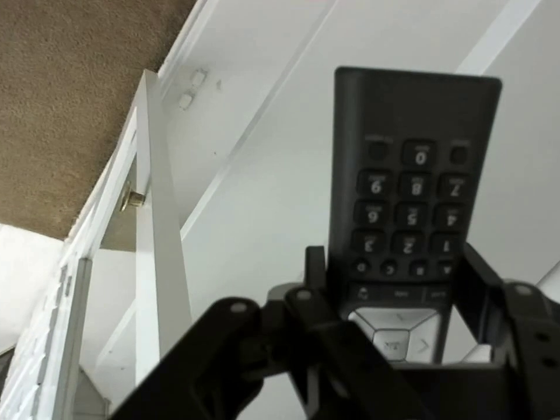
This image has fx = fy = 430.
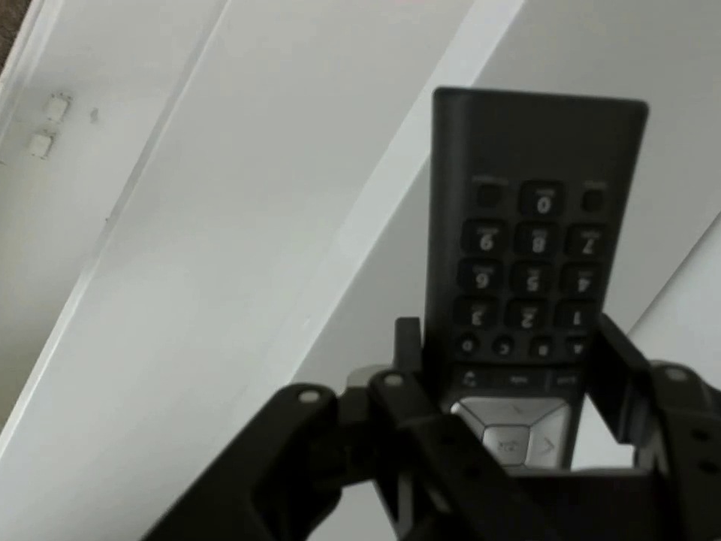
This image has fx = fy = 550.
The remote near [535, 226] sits 13 centimetres from the camera.
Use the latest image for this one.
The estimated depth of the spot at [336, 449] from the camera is 12 centimetres.
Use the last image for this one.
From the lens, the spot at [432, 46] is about 51 centimetres away.
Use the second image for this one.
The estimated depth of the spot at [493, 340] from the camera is 14 centimetres.
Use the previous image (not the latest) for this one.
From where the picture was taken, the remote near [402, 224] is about 13 centimetres away.
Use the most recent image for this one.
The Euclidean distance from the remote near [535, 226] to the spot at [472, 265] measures 2 centimetres.
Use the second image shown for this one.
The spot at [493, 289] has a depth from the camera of 13 centimetres.
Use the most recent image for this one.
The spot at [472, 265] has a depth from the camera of 13 centimetres.
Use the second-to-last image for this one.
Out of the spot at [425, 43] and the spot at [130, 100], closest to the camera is the spot at [425, 43].
